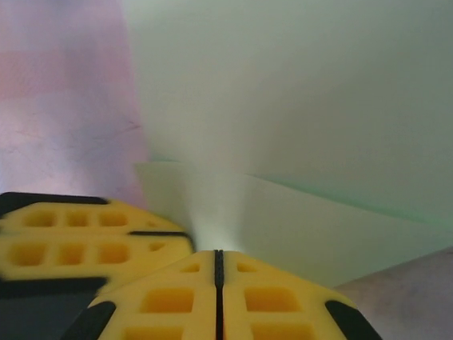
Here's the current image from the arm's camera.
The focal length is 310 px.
Would you say the end effector should go up or down, in its camera view, to point directly at the paper near (323, 240)?
Up
quick check: the paper near (323, 240) left or right of the tool tip
Right
The paper near (323, 240) — depth, in inches? Round it.
3 inches
